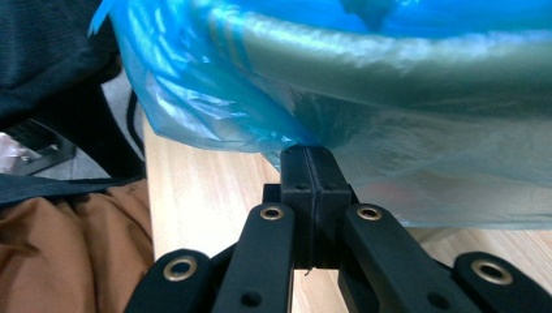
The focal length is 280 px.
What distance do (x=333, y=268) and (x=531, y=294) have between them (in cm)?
4.4

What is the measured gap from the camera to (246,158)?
0.931 ft

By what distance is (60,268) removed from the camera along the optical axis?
0.252 m

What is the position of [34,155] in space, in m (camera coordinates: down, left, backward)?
(-0.001, 1.100, -1.281)

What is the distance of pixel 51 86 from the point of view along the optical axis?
1.097 ft

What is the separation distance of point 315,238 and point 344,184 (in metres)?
0.017

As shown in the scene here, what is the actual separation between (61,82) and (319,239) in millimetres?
381

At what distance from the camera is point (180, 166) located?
0.976 ft

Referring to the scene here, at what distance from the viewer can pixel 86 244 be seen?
0.270 metres

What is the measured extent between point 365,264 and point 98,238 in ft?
1.036

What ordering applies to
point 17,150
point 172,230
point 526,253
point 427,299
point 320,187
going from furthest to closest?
point 17,150, point 172,230, point 526,253, point 320,187, point 427,299

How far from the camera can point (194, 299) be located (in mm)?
50

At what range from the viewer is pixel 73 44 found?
32.0 centimetres

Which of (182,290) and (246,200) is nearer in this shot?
(182,290)

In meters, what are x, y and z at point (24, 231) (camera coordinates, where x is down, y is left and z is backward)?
(0.075, 0.250, -0.279)

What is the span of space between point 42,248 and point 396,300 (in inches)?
13.11

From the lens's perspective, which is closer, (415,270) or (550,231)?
(415,270)

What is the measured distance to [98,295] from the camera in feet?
0.811

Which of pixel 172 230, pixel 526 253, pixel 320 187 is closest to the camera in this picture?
pixel 320 187

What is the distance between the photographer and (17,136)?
4.016 feet

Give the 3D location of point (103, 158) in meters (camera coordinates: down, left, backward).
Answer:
(0.004, 0.285, -0.467)

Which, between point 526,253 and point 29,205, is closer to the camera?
point 526,253

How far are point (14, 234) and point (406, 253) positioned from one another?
364 millimetres
